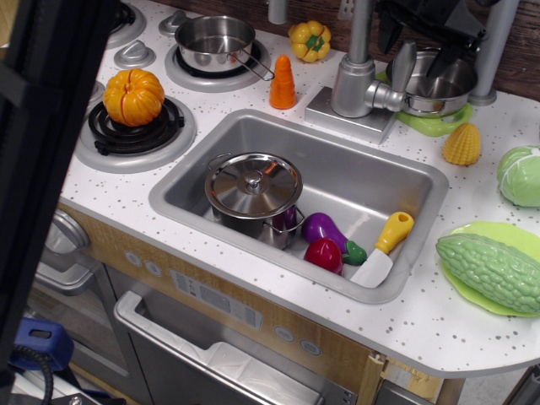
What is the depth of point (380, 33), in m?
0.492
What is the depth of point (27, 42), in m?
0.157
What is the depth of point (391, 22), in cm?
47.3
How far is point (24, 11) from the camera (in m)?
0.158
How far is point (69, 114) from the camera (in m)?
0.168
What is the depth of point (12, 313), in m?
0.189
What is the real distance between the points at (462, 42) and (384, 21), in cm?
7.3
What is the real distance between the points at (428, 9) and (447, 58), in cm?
5.2
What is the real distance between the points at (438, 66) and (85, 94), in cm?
39.7
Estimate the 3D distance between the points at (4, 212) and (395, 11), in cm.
40.5
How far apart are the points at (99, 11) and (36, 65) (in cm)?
2.6
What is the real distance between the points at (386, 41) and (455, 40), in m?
0.067
